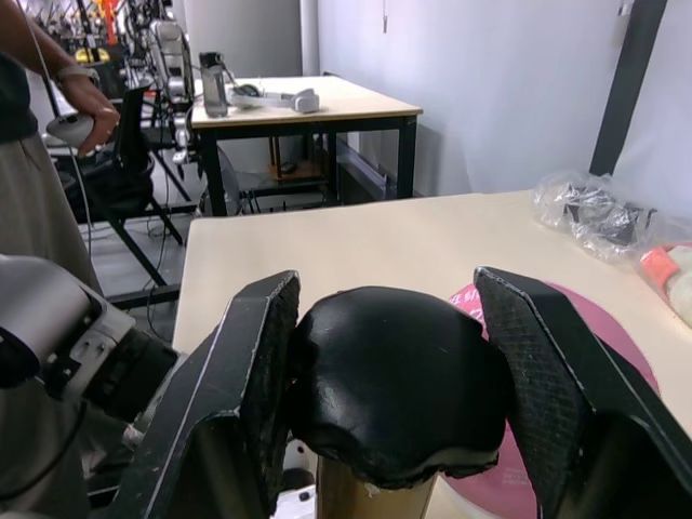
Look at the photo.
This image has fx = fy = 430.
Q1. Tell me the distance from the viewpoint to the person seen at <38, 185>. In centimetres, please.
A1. 75.5 cm

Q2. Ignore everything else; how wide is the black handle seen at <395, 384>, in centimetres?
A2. 4.0 cm

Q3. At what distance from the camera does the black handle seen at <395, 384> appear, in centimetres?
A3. 7.0 cm

